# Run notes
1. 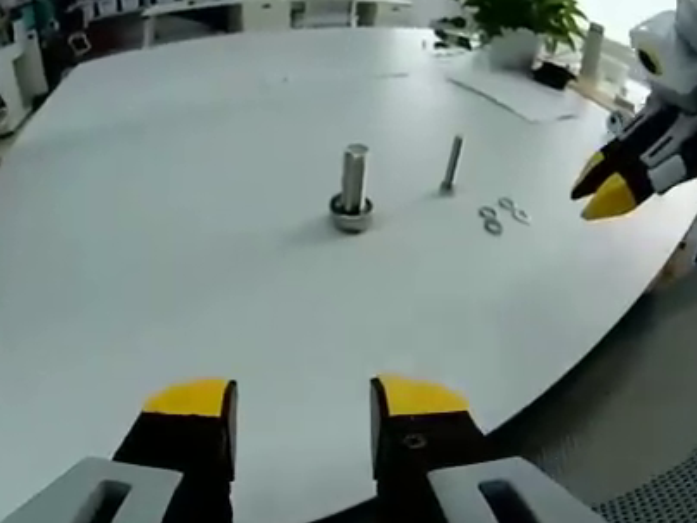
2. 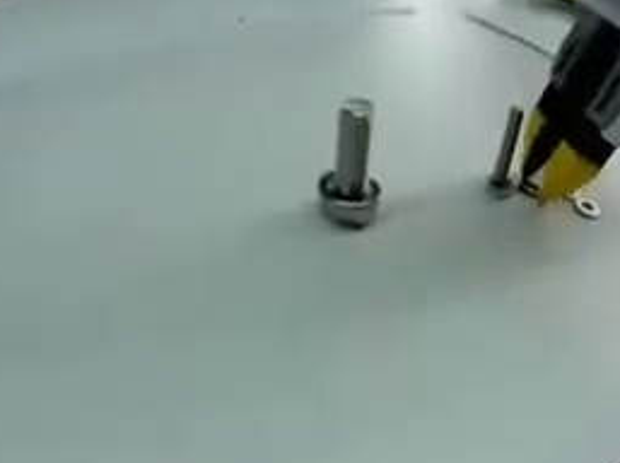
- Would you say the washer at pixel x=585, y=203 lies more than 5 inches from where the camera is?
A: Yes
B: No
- A
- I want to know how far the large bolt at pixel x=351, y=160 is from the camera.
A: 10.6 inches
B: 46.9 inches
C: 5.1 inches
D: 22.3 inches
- A
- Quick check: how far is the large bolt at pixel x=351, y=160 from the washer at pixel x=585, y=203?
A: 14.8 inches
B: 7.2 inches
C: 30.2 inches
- B
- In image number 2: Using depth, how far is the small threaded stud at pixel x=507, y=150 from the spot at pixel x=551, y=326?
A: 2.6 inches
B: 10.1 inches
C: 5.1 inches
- C
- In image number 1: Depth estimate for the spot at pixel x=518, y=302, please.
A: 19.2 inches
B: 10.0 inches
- B
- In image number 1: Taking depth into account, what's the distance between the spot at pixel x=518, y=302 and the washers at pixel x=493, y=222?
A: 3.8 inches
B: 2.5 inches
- A
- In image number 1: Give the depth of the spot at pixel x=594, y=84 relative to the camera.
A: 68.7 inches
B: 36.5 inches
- B
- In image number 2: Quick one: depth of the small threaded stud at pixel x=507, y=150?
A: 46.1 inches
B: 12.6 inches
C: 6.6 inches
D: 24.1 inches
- B
